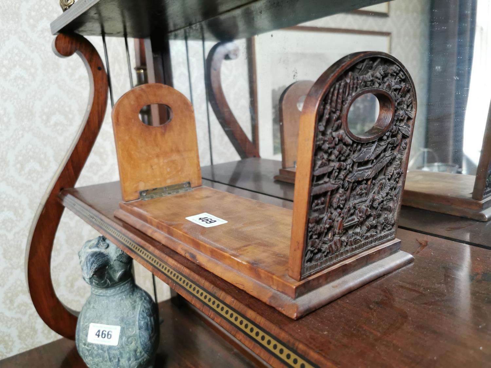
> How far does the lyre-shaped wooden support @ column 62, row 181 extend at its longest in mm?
423mm
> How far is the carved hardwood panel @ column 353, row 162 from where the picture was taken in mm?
460mm
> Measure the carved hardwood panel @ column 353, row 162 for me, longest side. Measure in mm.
175mm
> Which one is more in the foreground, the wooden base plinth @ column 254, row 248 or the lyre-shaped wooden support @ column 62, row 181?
the wooden base plinth
